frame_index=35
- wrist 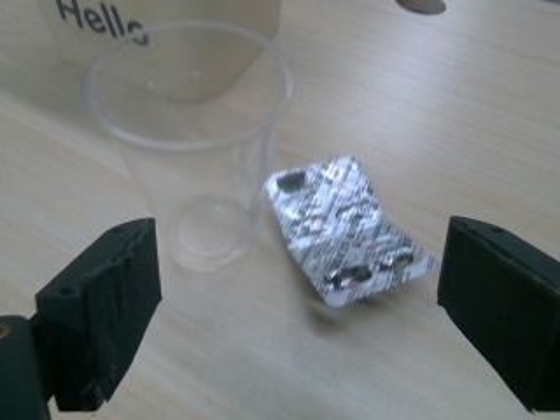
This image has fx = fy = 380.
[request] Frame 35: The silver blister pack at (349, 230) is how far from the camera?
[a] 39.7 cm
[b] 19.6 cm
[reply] b
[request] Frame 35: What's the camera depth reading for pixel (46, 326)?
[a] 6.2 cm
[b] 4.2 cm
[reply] a
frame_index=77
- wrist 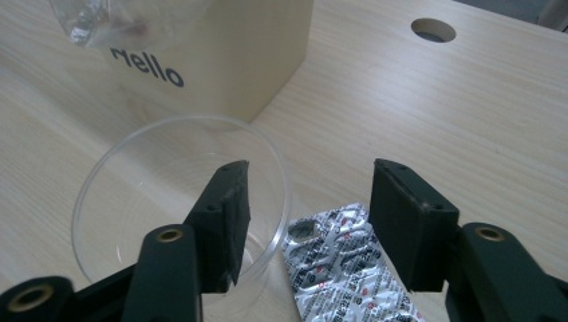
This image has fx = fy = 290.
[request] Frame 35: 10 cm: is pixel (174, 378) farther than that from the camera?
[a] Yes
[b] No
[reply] a
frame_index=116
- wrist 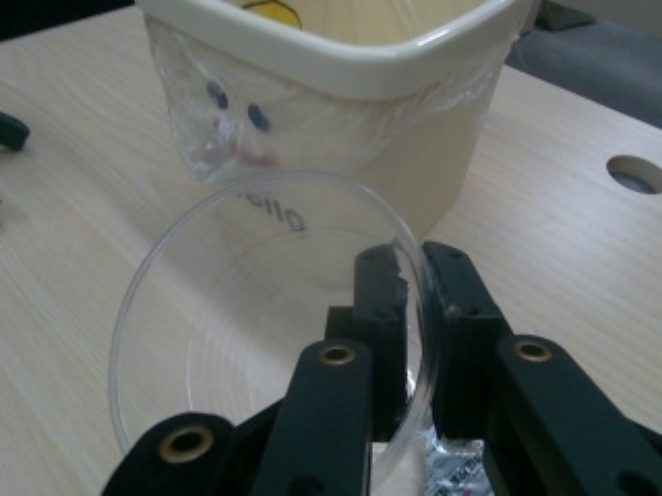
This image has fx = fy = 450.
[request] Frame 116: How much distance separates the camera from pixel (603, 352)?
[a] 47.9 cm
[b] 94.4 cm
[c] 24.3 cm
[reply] c
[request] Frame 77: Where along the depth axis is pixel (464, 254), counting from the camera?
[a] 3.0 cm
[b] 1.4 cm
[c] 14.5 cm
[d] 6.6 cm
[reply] d
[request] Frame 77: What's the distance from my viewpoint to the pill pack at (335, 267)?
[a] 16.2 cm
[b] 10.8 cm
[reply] a
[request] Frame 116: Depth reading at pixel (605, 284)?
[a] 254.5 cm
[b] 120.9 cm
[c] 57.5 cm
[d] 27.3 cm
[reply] d
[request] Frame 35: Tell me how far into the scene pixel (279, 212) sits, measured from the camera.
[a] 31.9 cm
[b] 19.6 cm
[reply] b
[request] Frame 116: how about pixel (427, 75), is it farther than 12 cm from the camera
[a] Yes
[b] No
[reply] a
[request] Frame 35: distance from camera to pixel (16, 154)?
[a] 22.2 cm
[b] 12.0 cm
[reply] a
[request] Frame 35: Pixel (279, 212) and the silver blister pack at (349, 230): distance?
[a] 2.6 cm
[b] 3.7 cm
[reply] b
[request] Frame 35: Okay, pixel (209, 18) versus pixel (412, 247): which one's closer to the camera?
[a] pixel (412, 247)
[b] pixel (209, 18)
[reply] a
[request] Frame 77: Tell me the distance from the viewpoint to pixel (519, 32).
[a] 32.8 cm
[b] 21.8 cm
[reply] a
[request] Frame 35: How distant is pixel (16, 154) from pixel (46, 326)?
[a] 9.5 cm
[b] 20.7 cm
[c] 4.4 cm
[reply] b
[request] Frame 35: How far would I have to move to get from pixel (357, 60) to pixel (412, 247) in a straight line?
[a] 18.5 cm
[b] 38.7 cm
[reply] a
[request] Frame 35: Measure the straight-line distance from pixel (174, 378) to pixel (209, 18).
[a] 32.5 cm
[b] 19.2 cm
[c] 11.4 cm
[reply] b
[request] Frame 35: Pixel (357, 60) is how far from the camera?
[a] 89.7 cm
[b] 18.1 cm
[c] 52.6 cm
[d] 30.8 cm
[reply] d
